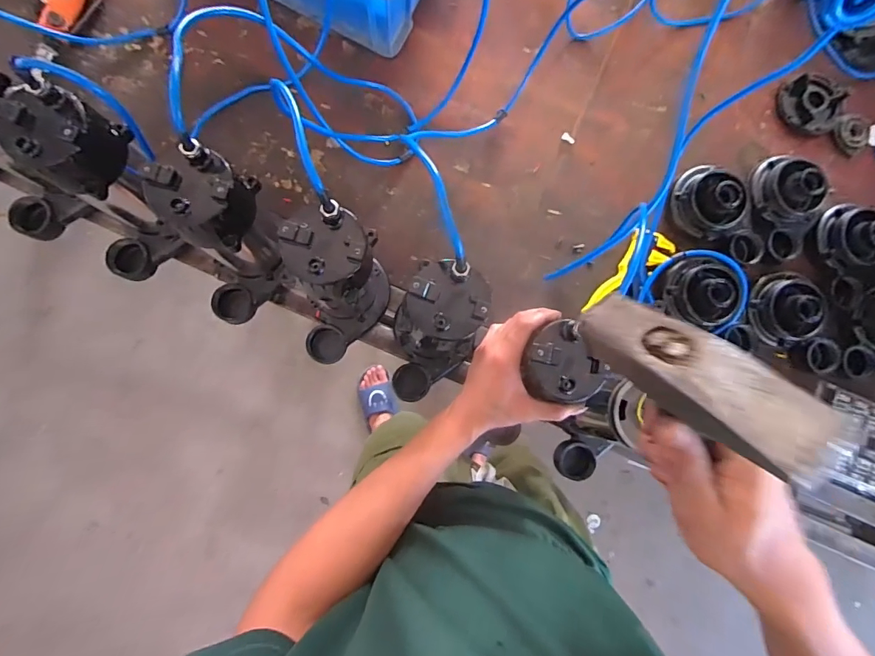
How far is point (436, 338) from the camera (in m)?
0.477
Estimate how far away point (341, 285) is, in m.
0.484
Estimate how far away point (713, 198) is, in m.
0.632
